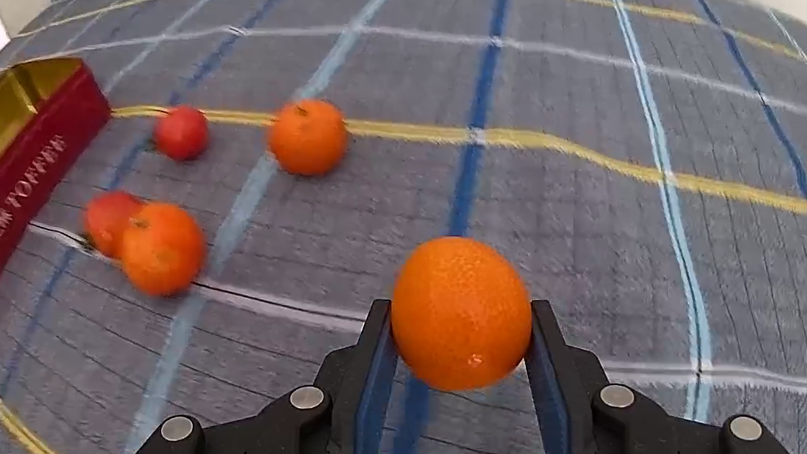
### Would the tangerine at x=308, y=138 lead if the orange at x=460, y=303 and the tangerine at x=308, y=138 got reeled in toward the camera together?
no

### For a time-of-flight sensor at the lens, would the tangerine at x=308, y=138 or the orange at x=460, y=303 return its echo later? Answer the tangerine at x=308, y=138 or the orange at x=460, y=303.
the tangerine

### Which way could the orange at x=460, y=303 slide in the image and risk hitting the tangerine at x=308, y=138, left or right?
left

